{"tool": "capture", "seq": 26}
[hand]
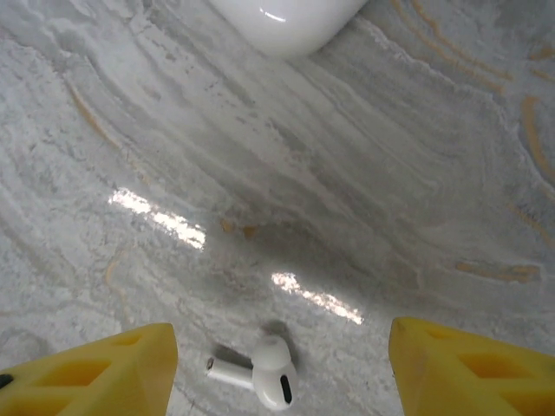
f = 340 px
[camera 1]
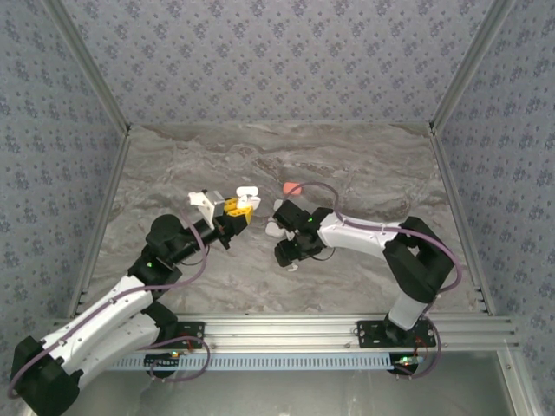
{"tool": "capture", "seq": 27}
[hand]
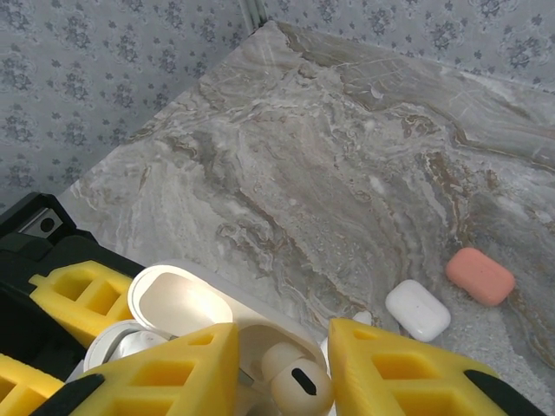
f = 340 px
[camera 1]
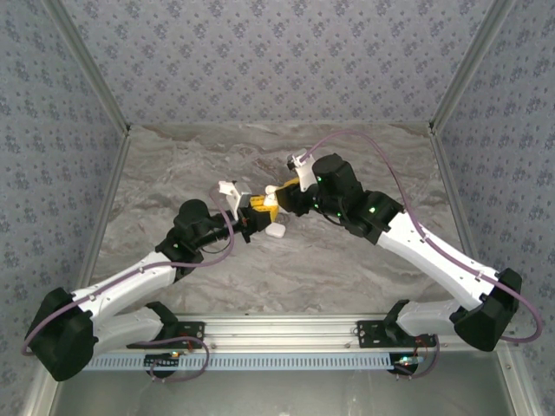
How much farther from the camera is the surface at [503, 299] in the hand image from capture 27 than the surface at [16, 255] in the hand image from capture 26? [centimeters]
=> 20.0 centimetres
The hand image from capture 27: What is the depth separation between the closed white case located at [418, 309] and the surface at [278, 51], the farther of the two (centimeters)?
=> 33.2 centimetres
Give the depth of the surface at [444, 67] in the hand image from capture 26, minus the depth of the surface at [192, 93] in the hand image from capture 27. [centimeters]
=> -56.7 centimetres
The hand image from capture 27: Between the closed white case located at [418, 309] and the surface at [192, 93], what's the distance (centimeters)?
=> 55.1 centimetres
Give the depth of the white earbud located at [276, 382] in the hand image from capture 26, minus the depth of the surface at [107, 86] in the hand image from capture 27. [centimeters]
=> -51.2 centimetres
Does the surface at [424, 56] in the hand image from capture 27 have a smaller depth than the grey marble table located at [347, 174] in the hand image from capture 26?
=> no
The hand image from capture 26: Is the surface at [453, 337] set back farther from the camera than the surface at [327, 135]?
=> no
